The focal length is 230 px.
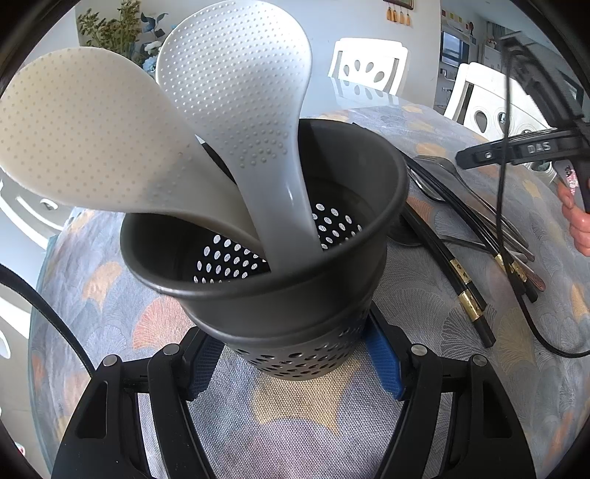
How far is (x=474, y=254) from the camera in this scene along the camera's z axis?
5.32 inches

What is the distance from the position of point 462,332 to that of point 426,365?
0.228 ft

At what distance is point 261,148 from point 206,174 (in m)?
0.019

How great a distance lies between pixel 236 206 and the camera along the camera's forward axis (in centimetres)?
6.8

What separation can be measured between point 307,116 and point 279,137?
314mm

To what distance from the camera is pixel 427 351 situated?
69mm

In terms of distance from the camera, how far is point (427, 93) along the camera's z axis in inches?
44.77

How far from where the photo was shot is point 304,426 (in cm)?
8.4

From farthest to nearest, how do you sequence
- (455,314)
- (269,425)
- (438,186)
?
(438,186)
(455,314)
(269,425)

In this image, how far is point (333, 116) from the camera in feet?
1.007

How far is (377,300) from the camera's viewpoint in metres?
0.124

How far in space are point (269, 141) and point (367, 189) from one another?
38 millimetres

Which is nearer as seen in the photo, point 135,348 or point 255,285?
point 255,285

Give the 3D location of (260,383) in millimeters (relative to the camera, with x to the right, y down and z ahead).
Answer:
(-17, 70, 100)

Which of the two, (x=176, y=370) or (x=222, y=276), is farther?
(x=222, y=276)

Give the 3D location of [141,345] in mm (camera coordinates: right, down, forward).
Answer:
(-98, 64, 113)

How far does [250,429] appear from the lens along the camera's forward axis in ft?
0.273

